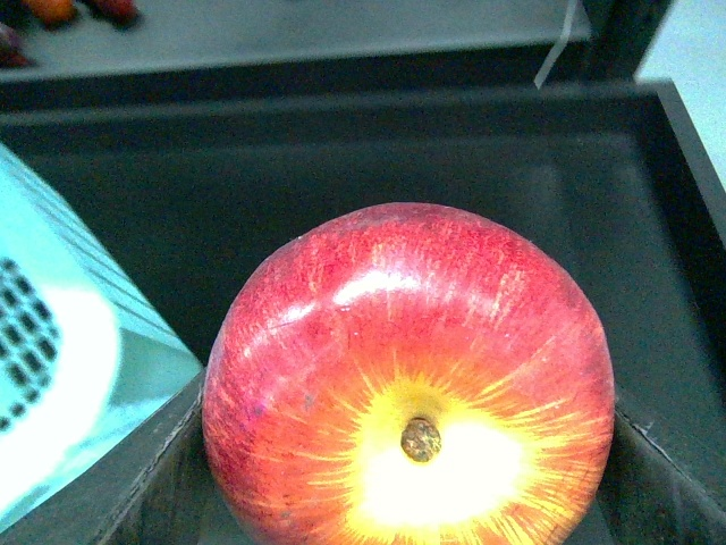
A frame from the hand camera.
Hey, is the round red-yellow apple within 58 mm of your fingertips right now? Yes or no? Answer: Yes.
